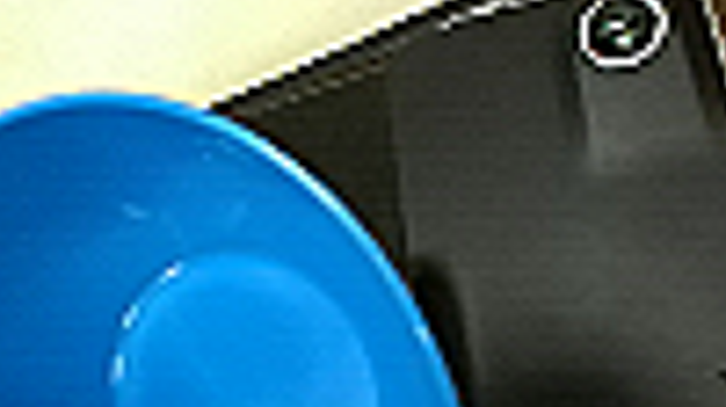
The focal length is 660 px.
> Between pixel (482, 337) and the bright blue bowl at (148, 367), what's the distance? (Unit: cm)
27.8 centimetres
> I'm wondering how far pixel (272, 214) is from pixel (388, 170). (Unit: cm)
37.3 centimetres
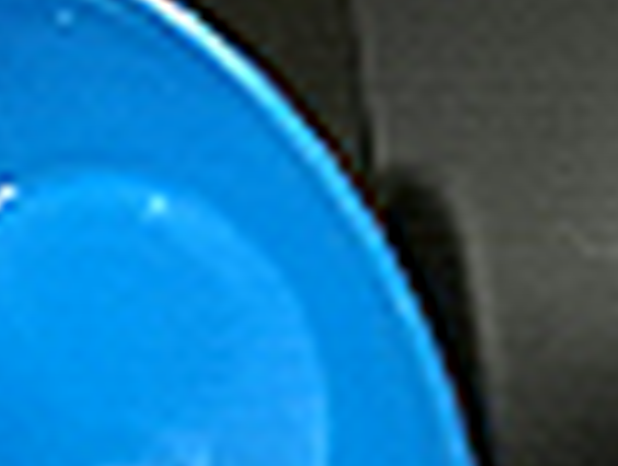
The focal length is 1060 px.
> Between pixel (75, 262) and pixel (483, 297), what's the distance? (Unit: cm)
27.5 centimetres
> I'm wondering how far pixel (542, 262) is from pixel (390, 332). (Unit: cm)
30.6 centimetres
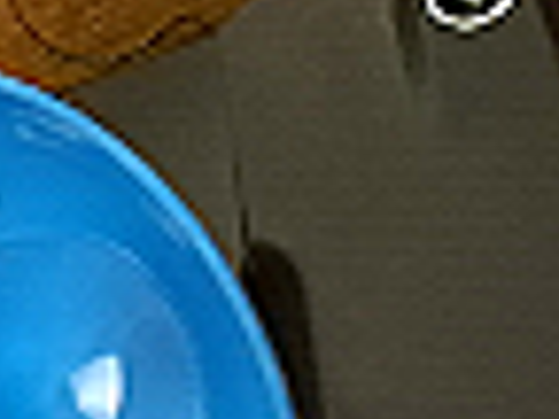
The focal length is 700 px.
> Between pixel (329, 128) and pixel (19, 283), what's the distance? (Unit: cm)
32.2 centimetres
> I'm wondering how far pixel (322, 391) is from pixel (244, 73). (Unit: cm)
23.0 centimetres
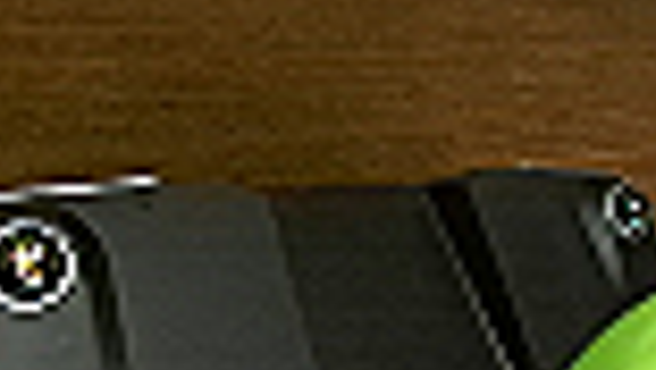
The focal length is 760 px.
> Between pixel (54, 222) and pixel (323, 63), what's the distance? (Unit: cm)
39.7 centimetres
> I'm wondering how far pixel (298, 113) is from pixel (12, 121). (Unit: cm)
25.7 centimetres
